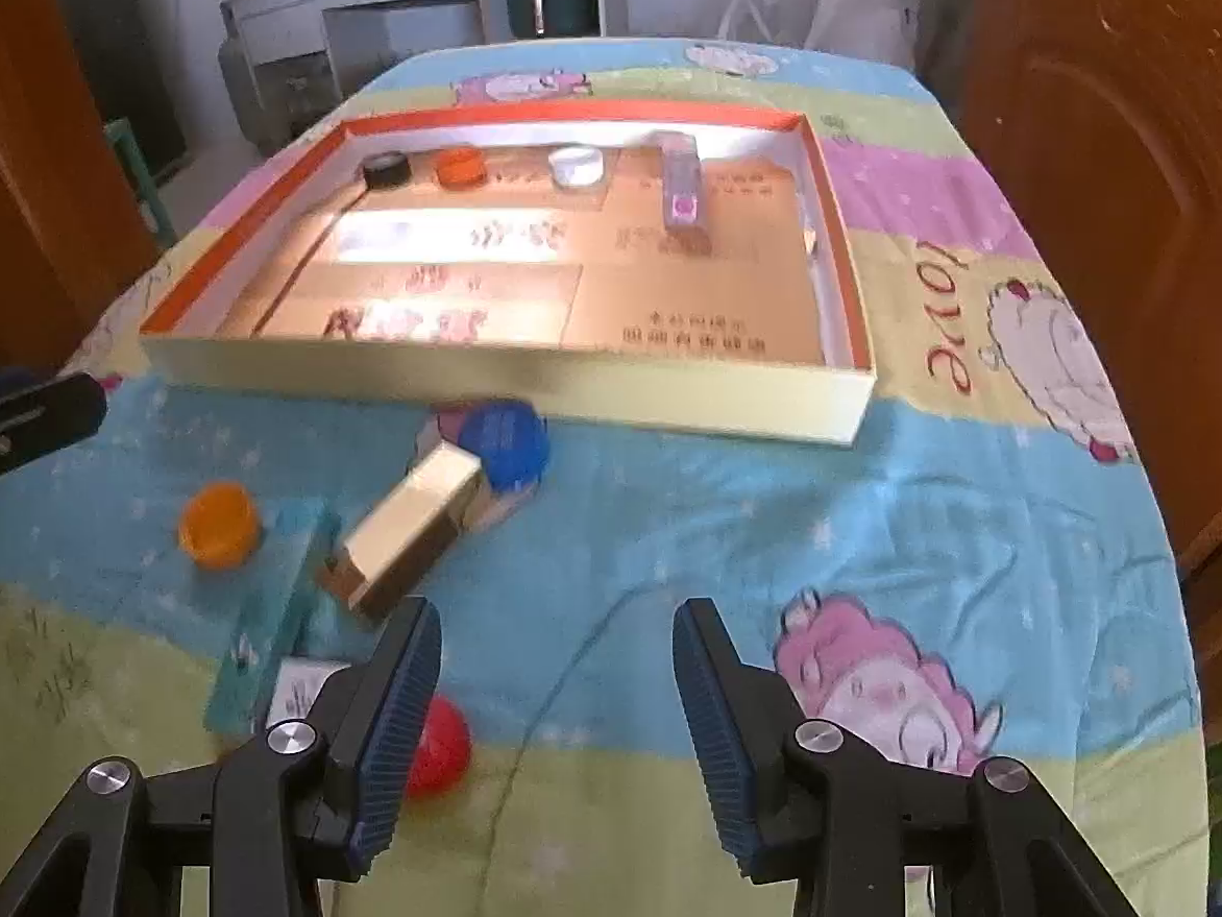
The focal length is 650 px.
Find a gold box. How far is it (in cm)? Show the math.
Position in the image: (413, 531)
Opposite edges: (379, 503), (438, 558)
Size in the image = √((438 - 379)² + (558 - 503)²) = 81 px
Real size ≈ 2.4 cm
Depth = focal length · real size / size in the image = 650 · 2.4 / 81 = 19.3 cm
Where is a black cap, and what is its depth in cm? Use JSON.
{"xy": [387, 171], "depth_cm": 36.0}
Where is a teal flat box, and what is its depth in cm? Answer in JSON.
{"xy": [272, 620], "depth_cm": 17.2}
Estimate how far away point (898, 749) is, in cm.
14.0
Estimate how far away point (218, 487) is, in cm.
20.6
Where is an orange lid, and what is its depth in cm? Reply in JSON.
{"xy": [220, 526], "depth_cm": 19.9}
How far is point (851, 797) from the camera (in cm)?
6.4
